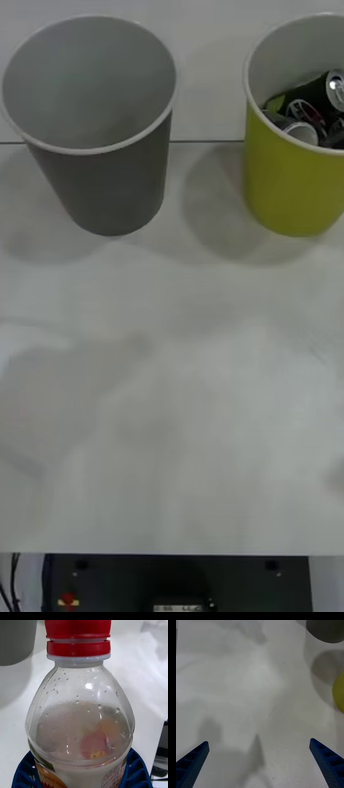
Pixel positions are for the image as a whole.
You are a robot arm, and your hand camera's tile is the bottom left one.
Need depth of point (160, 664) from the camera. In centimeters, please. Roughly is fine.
It's about 50 cm away.

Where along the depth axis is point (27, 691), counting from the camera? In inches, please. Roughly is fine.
Around 13 in.

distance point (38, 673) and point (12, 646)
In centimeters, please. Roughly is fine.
Estimated: 8 cm.

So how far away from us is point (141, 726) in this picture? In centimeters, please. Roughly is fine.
40 cm.

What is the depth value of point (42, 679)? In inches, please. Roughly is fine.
Looks like 13 in.

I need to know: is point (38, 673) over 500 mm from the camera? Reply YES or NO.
NO

